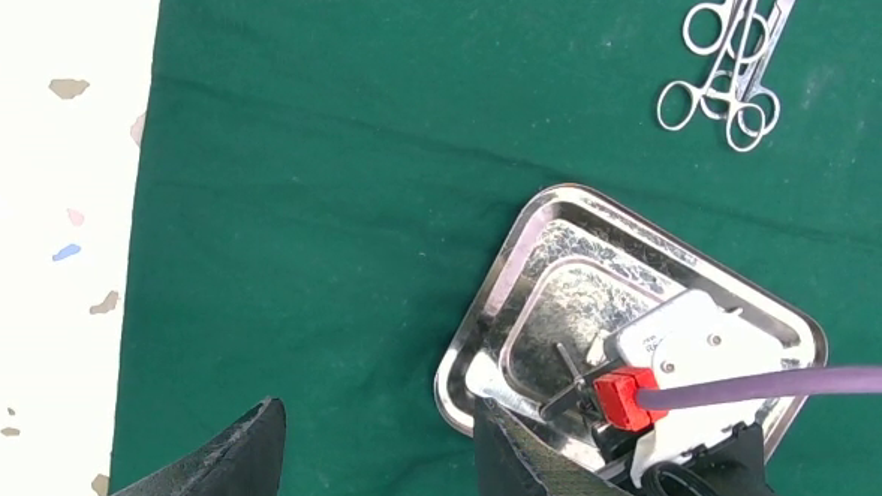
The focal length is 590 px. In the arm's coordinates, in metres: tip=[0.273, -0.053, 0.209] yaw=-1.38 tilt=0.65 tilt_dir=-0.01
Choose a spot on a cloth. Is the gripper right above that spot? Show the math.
Cloth: at (364, 107)
Where the gripper would land: (342, 282)
Error right in the picture ≈ 0.013 m
Error up in the picture ≈ 0.096 m
Picture right, in the arm's axes = (cos(yaw), sin(yaw)) = (cos(-1.38), sin(-1.38)) = (0.190, -0.982)
Picture up, in the arm's axes = (-sin(yaw), cos(yaw)) = (0.982, 0.190)
Move = error right × picture right + error up × picture up = 0.013 × (0.190, -0.982) + 0.096 × (0.982, 0.190) = (0.097, 0.005) m
Goal = tip + move = (0.273, -0.053) + (0.097, 0.005) = (0.370, -0.048) m
Distance to move = √(0.097² + 0.005²) = 0.097 m
Lined up (within 0.02 m)? 0.097 ≥ 0.02, so no
